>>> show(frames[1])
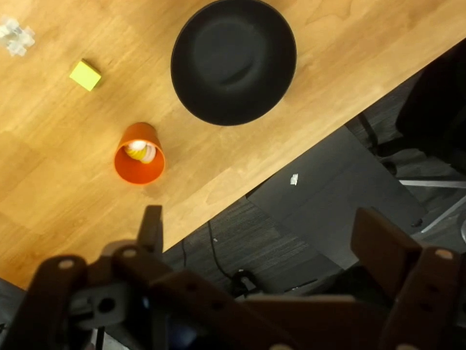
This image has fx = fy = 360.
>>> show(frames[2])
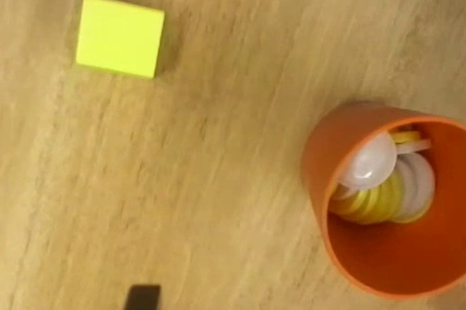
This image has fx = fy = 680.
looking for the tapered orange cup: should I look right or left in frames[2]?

right

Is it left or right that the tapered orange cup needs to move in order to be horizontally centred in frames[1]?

right

